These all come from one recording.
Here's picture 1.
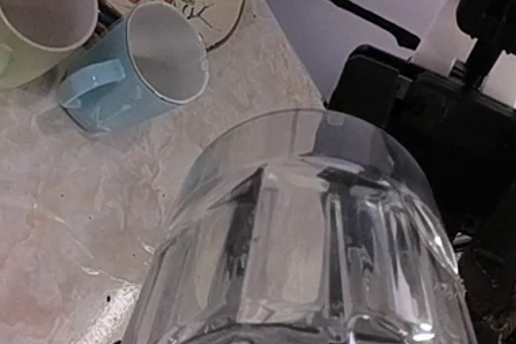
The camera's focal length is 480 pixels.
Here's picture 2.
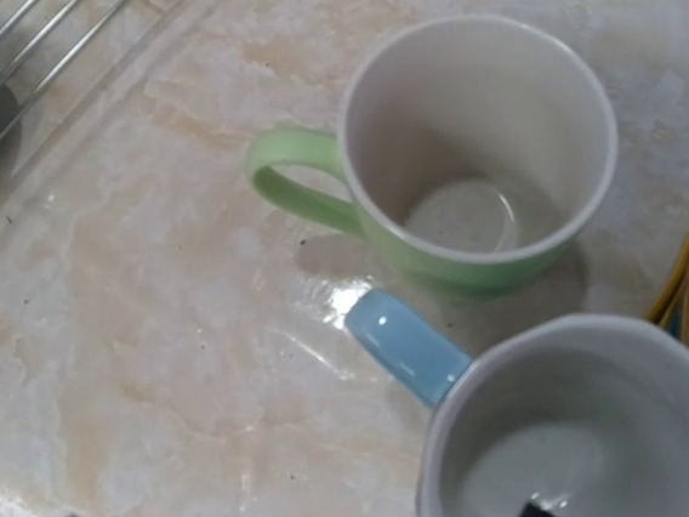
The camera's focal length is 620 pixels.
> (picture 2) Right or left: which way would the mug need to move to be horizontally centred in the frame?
Left.
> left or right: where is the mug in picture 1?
Left.
